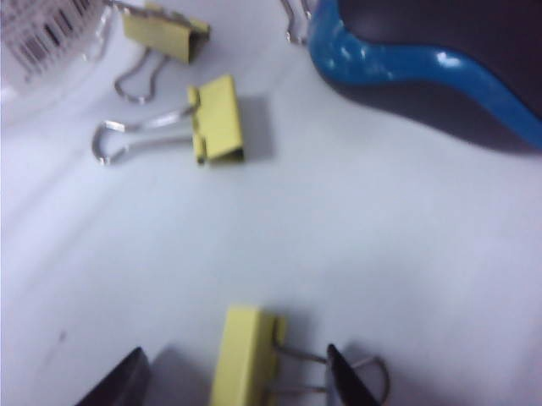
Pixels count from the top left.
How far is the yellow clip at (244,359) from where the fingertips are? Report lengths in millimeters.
About 4 millimeters from the yellow clip at (244,359).

